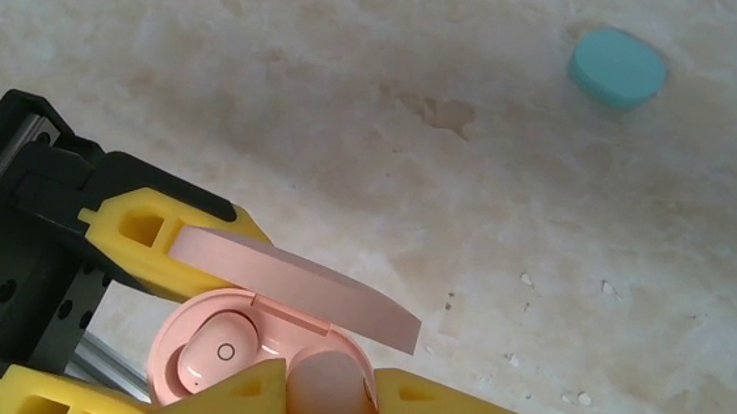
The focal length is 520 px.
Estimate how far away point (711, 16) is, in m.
0.362
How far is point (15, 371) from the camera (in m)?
0.115
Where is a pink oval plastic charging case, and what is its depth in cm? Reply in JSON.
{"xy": [293, 301], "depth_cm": 10.0}
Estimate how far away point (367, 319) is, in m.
0.100
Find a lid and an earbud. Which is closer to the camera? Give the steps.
Lid: at (257, 266), depth ≈ 10.2 cm
Earbud: at (222, 347), depth ≈ 12.4 cm
Depths: 10.2 < 12.4
Closer to the camera: lid
